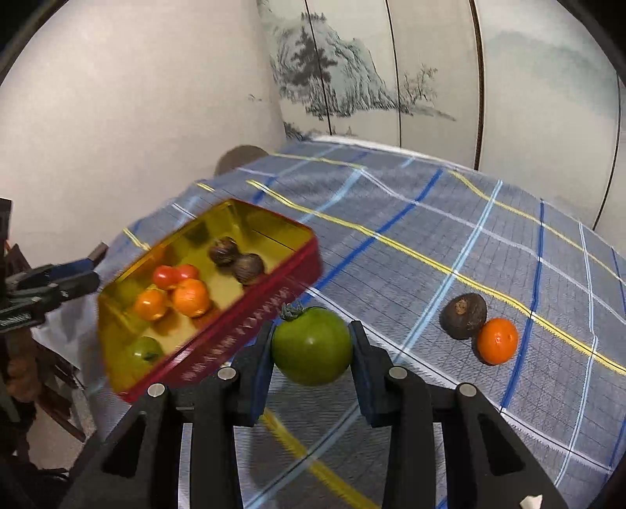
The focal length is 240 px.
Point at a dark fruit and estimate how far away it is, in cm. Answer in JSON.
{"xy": [464, 315], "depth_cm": 16.2}
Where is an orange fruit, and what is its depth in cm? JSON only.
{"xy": [190, 297], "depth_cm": 21.6}
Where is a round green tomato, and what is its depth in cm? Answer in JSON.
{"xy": [312, 347], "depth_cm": 9.5}
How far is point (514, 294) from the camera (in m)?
0.185
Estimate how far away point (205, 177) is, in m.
1.533
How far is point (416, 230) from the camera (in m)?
0.281
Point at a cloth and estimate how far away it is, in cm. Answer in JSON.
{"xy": [411, 232], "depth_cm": 28.0}
